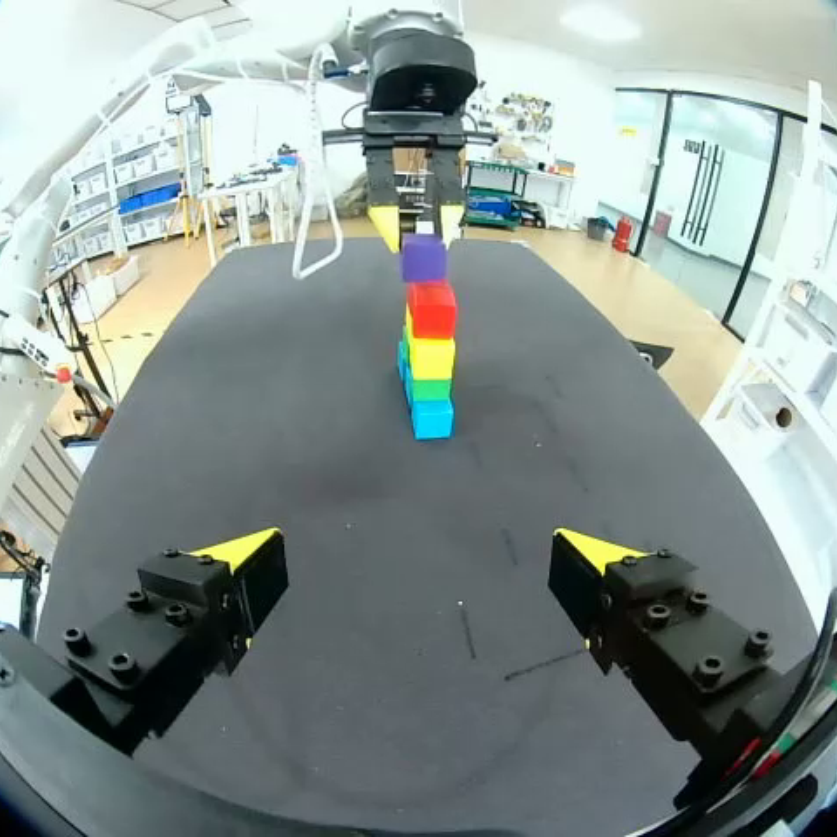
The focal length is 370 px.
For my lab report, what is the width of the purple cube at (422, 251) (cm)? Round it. 3cm
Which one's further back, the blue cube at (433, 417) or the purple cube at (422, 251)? the blue cube
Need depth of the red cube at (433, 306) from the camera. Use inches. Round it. 10in
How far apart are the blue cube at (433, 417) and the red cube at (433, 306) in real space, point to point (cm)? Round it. 9cm
